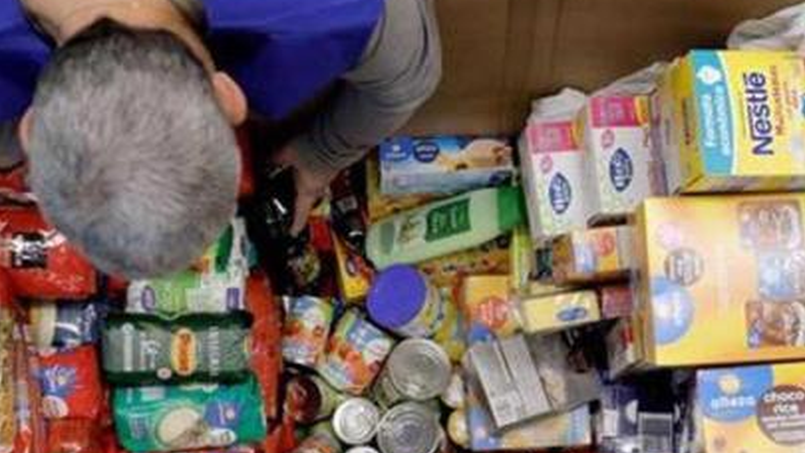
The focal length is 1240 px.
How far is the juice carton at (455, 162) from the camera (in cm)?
176.9
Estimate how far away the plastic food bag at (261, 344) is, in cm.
166.9
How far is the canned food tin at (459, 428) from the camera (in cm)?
170.2
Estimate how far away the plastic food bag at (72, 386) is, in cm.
158.9
